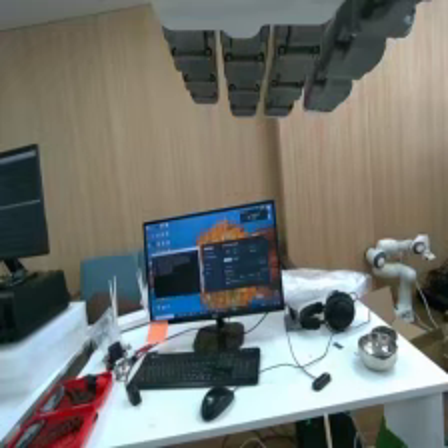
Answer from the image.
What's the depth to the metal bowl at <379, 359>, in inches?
31.2
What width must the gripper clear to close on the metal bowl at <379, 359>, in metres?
0.106
